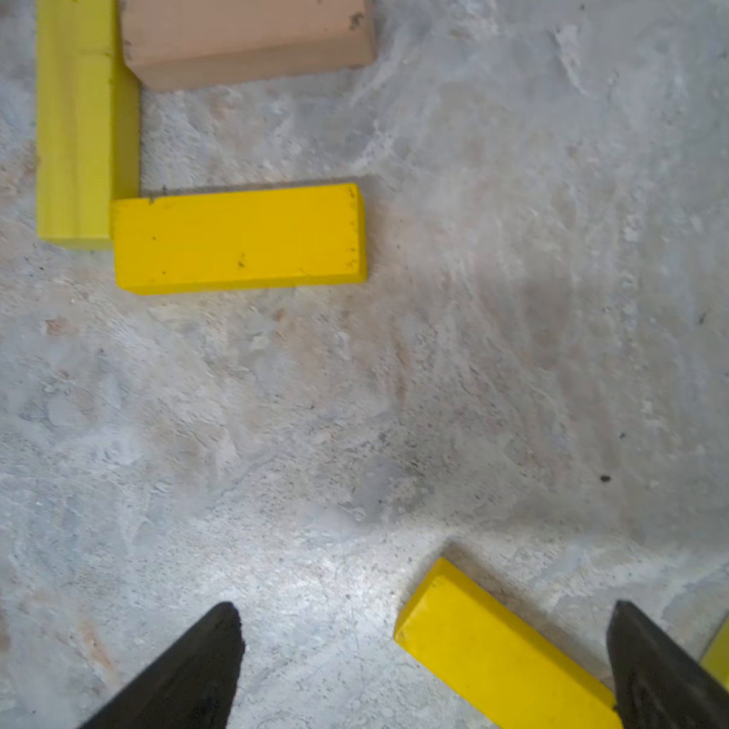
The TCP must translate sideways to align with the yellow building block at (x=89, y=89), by twelve centimetres left.
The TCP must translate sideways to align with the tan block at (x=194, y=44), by eight centimetres left.
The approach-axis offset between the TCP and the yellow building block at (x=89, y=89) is twelve centimetres.
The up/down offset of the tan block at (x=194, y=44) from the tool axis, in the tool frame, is thirteen centimetres up.
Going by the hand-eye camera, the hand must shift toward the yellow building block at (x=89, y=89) up.
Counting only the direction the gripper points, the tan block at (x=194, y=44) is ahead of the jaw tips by twelve centimetres.
